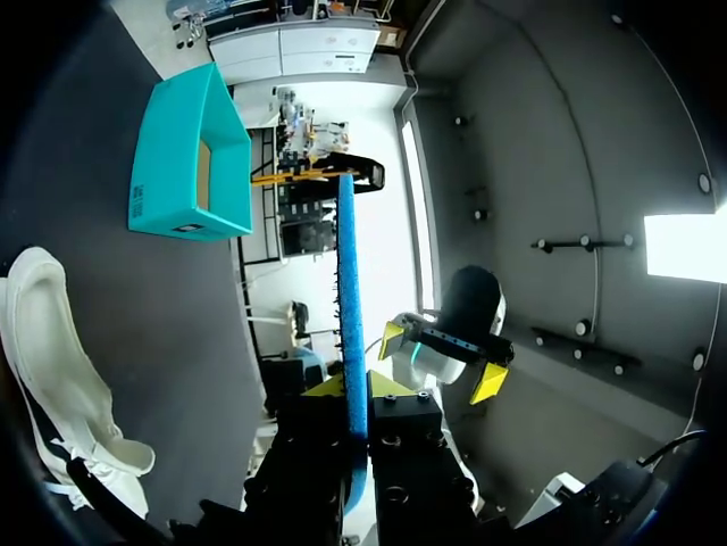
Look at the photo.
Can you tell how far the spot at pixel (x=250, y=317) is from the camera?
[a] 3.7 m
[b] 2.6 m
b
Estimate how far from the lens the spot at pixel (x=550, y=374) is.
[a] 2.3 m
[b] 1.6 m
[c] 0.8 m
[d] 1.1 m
b
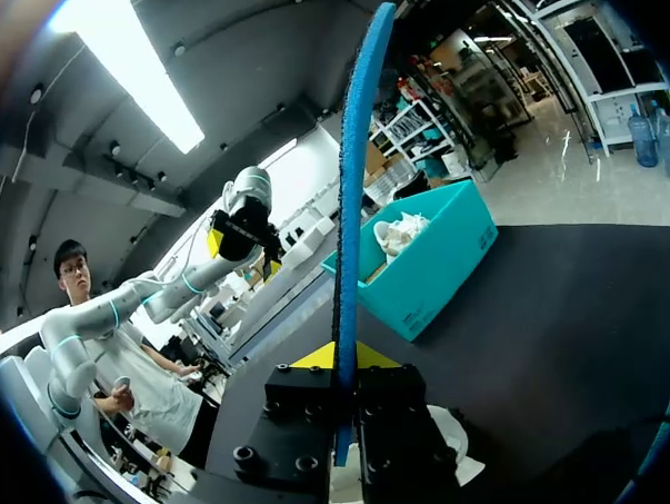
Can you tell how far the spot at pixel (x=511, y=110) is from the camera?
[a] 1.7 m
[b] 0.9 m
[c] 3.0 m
c
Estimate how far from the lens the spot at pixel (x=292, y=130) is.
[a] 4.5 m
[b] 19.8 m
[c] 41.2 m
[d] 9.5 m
a
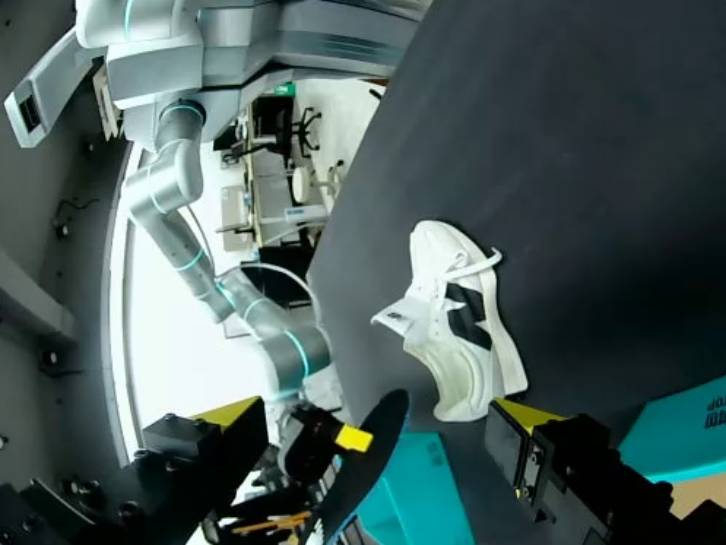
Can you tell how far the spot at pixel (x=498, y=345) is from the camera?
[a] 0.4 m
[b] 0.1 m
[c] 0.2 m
a
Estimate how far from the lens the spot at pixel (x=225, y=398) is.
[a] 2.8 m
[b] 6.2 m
a
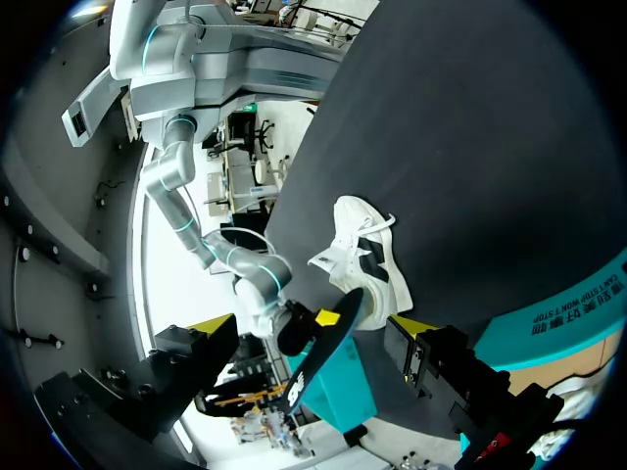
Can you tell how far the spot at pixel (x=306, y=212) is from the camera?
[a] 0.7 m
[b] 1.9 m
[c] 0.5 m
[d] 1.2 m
a
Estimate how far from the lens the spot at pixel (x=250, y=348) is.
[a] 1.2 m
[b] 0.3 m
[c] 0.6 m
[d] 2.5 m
d
